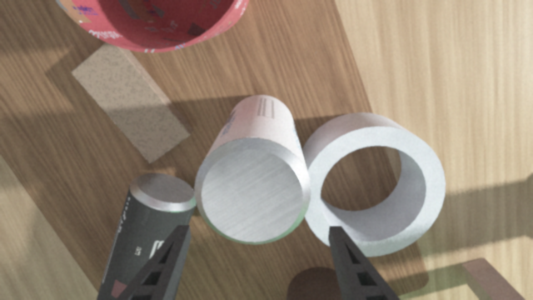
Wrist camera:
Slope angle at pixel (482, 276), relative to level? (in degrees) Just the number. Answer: 90
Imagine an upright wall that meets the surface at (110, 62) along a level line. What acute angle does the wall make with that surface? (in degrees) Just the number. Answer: 90
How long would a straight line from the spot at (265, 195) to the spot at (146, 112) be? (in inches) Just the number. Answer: 6.0
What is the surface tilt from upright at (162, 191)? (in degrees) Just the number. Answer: 0
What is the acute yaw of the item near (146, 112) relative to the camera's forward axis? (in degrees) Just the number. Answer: 38
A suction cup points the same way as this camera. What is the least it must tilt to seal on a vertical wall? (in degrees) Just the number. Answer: 72
